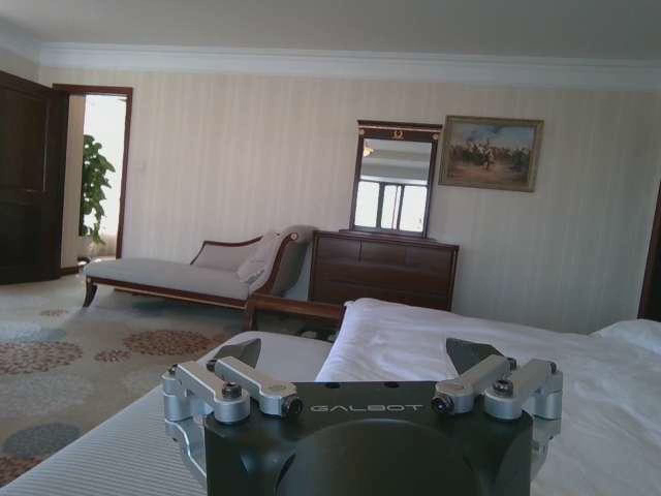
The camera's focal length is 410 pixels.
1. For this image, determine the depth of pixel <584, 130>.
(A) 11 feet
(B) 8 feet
(A)
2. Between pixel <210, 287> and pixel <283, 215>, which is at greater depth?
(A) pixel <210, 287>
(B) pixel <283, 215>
(B)
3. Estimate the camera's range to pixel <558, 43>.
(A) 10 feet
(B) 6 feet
(A)
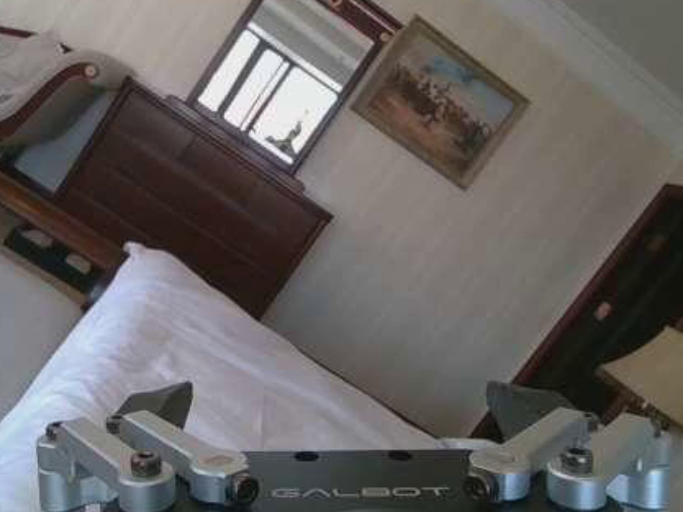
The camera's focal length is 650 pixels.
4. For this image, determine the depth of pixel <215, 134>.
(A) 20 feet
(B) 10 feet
(B)
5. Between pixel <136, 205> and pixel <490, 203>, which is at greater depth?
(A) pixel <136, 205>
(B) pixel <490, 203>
(B)
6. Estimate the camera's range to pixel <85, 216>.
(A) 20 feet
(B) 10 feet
(B)
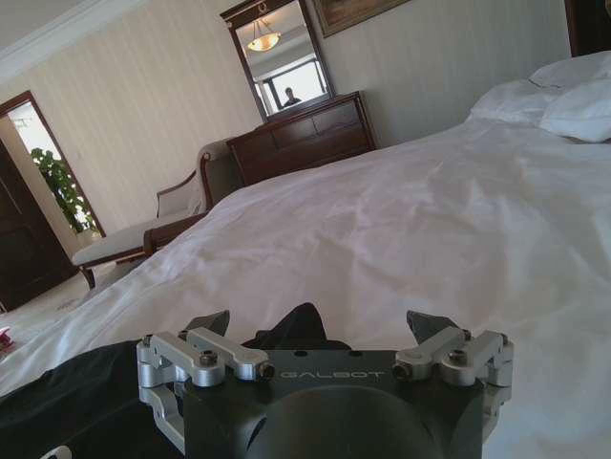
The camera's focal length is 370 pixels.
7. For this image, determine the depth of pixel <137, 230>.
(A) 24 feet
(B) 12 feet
(B)
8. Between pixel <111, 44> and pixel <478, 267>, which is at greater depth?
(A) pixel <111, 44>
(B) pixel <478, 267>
(A)
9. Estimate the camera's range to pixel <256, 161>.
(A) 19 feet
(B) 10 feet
(B)
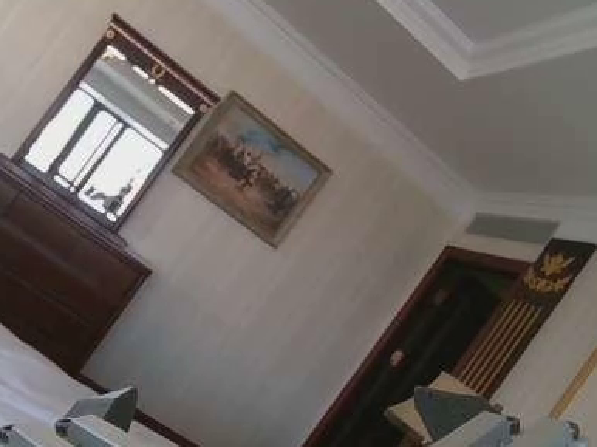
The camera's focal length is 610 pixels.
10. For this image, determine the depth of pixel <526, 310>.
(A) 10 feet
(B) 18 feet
(A)
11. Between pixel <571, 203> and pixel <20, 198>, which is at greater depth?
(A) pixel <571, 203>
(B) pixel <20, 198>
(A)
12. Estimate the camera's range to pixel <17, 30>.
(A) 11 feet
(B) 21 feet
(A)
